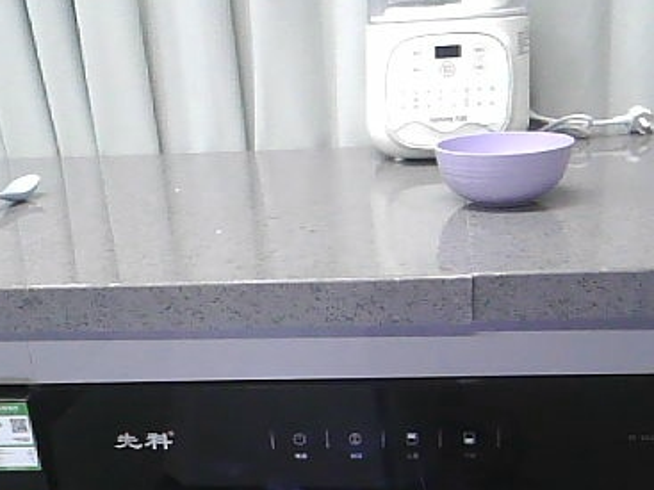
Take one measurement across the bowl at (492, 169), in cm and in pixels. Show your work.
Actual size ≈ 11.5 cm
Edge pixels: (439, 169), (564, 169)
Apparent size = 564 − 439 = 125 px
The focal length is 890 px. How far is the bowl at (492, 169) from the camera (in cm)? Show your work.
Distance = focal length × actual size ÷ apparent size = 890 × 11.5 ÷ 125 = 81.9 cm
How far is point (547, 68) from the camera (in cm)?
121.3
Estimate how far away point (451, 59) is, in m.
1.037
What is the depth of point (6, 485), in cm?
78.5
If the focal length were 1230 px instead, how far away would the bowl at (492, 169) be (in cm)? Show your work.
Distance = focal length × actual size ÷ apparent size = 1230 × 11.5 ÷ 125 = 113.2 cm
